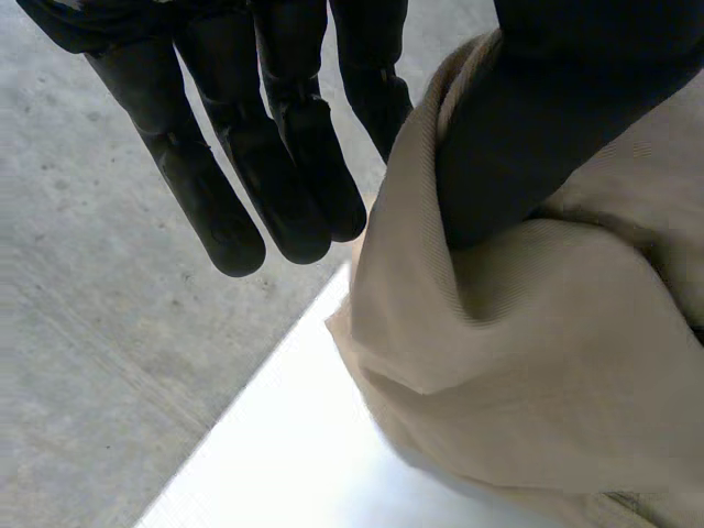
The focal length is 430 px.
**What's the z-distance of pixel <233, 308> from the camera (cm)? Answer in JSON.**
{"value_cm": 63.0}

